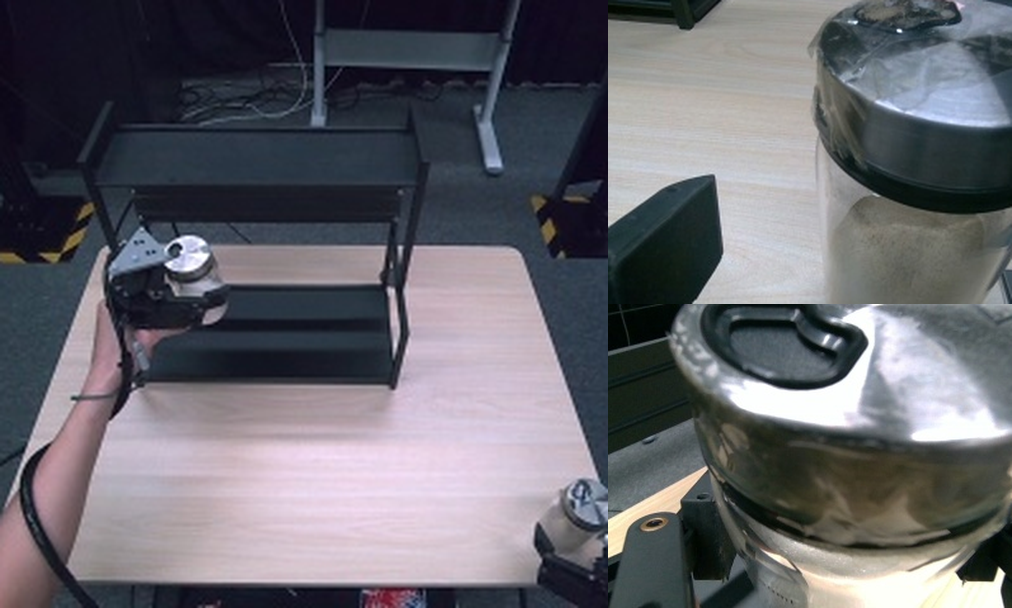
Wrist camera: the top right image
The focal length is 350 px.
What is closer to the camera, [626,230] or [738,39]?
[626,230]

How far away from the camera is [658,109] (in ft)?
0.68

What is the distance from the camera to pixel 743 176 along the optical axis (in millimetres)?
165

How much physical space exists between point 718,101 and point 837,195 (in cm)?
16.1

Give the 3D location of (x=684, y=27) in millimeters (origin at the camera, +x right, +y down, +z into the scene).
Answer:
(-93, -95, 285)

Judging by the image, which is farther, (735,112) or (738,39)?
(738,39)

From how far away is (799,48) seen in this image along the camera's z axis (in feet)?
0.84

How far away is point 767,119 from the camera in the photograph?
196mm

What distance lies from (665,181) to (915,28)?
0.454ft

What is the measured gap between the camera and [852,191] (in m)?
0.06

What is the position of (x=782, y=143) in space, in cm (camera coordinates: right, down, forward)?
(-1.3, -0.4, 18.1)

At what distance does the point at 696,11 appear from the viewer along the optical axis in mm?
291

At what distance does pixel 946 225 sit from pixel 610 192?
153 mm

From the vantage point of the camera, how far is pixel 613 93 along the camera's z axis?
223 millimetres

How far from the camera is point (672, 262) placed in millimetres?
66

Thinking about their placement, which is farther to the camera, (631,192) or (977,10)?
(631,192)

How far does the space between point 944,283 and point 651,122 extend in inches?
6.98

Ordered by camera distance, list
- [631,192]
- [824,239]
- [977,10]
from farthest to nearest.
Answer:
[631,192] > [824,239] > [977,10]

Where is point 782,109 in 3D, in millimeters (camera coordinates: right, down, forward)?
(-15, -23, 202)

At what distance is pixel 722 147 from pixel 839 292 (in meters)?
0.11

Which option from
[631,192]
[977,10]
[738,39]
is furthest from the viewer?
[738,39]

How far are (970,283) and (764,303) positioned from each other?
7.4cm

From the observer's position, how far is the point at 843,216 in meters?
0.07
